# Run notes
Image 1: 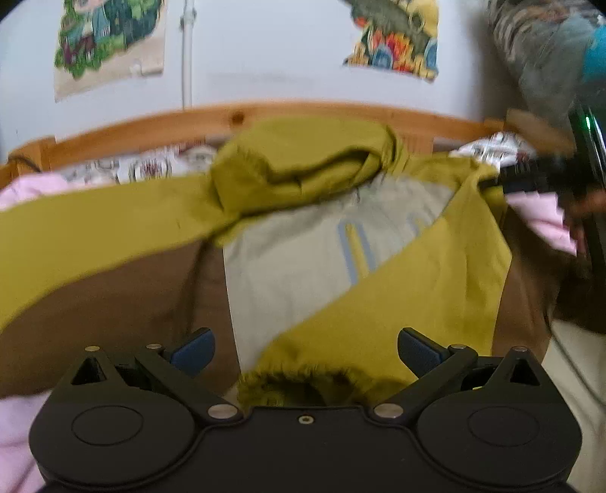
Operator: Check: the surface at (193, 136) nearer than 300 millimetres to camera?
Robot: No.
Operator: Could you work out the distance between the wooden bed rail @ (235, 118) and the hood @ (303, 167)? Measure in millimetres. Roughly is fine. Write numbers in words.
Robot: One hundred eighty-five millimetres.
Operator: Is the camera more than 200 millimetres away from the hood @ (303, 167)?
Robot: Yes.
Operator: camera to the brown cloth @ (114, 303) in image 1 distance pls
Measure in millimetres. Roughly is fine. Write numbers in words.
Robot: One hundred seventy-four millimetres.
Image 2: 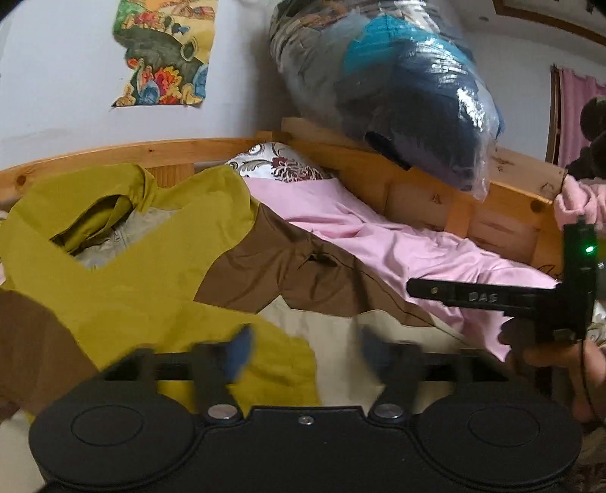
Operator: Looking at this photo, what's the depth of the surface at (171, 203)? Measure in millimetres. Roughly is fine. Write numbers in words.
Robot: Four hundred fifty millimetres.
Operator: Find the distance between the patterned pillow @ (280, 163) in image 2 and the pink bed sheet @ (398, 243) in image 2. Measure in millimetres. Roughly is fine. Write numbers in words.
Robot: Two hundred ninety-seven millimetres.
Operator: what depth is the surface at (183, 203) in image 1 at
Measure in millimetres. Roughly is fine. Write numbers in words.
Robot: Two hundred ninety-eight millimetres.
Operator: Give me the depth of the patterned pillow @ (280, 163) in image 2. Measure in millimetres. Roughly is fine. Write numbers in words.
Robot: Five hundred sixty millimetres.
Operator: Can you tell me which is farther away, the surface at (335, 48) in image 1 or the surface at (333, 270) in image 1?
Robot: The surface at (335, 48) in image 1.
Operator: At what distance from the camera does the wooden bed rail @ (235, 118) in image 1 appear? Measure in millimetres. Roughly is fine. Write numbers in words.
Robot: Four hundred twenty-one millimetres.
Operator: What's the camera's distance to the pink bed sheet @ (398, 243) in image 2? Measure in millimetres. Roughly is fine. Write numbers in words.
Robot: Four hundred thirteen millimetres.
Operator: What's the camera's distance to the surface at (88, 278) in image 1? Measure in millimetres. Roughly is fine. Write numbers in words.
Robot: One hundred seventy-four millimetres.
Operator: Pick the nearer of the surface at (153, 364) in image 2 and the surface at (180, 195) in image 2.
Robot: The surface at (153, 364) in image 2.
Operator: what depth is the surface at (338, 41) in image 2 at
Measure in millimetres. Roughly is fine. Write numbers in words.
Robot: Four hundred twenty-six millimetres.
